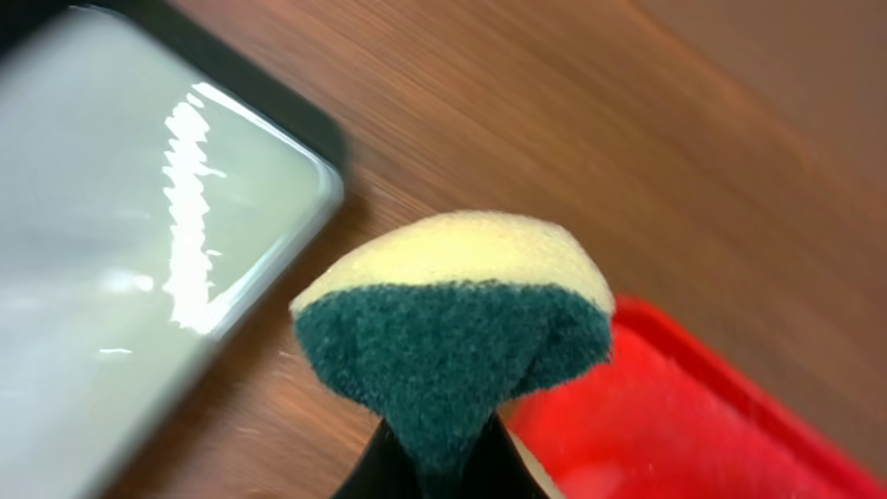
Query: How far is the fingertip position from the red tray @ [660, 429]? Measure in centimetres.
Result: 22.4 centimetres
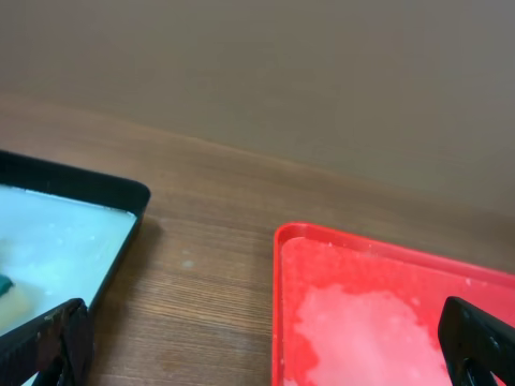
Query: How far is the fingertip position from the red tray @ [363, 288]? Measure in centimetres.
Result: 31.5 centimetres
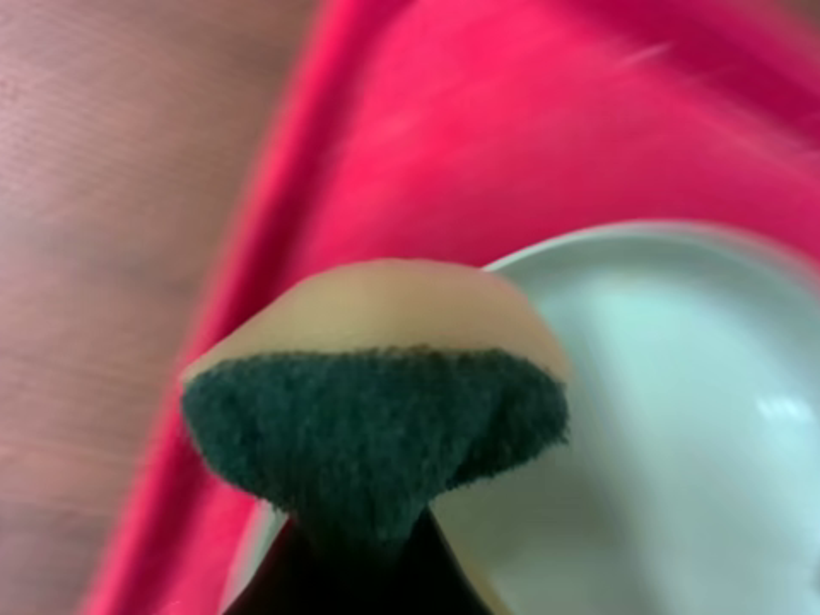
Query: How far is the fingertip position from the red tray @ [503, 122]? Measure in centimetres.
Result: 9.3 centimetres
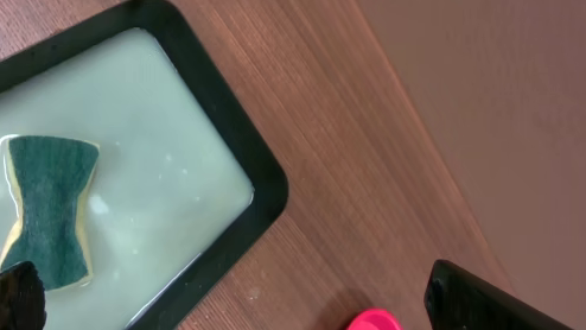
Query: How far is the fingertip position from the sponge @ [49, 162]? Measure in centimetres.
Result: 16.7 centimetres
